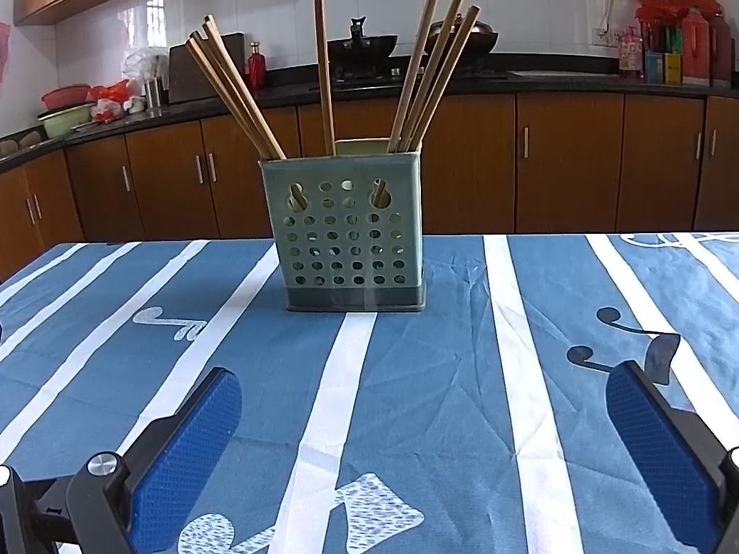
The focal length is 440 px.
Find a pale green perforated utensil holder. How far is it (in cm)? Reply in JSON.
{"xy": [348, 212], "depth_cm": 35.6}
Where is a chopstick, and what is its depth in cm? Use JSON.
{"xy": [408, 86], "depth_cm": 29.6}
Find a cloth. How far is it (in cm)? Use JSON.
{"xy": [427, 514], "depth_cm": 20.0}
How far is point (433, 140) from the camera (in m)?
1.50
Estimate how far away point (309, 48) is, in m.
1.87
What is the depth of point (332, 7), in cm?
180.3
